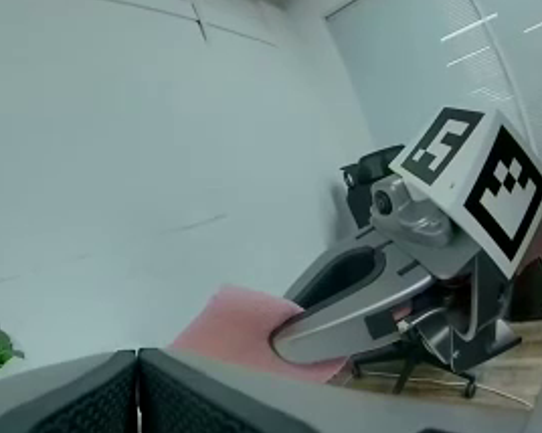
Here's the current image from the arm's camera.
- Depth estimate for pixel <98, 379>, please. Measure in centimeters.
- ~8 centimeters.
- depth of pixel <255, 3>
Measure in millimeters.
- ~2221 millimeters.
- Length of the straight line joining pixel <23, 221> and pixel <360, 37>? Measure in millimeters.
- ~2727 millimeters.
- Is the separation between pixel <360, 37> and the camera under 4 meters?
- Yes.
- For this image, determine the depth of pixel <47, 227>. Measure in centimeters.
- ~71 centimeters.
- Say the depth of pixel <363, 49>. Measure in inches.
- ~97 inches.
